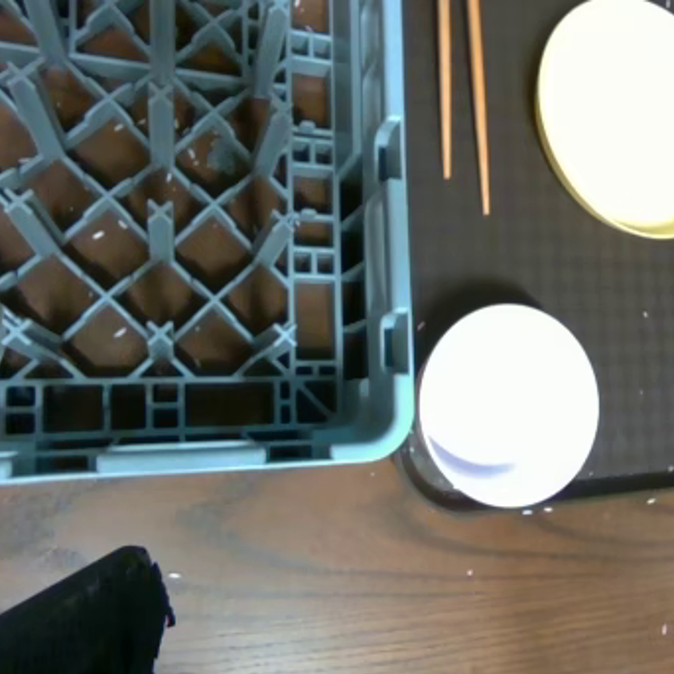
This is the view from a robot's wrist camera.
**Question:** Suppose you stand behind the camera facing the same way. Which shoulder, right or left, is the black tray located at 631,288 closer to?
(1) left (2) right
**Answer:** 2

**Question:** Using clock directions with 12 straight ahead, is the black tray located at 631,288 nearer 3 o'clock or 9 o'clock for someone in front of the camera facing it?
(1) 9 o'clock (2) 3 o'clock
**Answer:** 1

